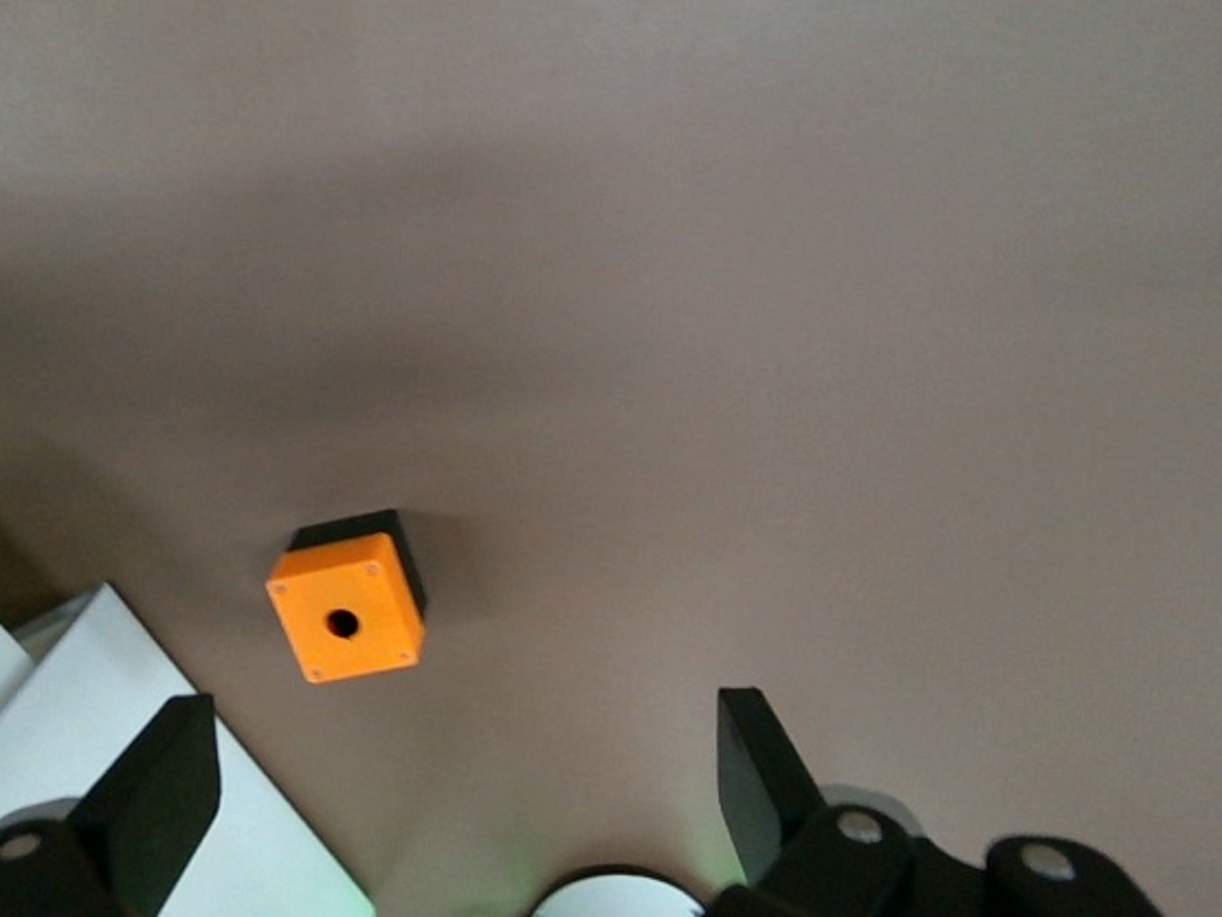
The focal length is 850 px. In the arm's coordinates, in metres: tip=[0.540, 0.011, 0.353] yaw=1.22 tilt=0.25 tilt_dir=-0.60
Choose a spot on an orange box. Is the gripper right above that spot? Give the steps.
Orange box: pixel (346, 586)
Going straight down, the gripper lands at: (536, 281)
Gap right in the image ≈ -0.112 m
Gap up in the image ≈ -0.171 m
Image right, in the arm's axes = (cos(yaw), sin(yaw)) = (cos(1.22), sin(1.22)) = (0.344, 0.939)
Image up, in the arm's axes = (-sin(yaw), cos(yaw)) = (-0.939, 0.344)
Move = gap right × image right + gap up × image up = -0.112 × (0.344, 0.939) + (-0.171) × (-0.939, 0.344) = (0.122, -0.164) m
Target = tip + move = (0.540, 0.011) + (0.122, -0.164) = (0.662, -0.153) m
Distance to move = √(0.122² + (-0.164)²) = 0.204 m
Lined up (within 0.02 m)? 0.204 ≥ 0.02, so no
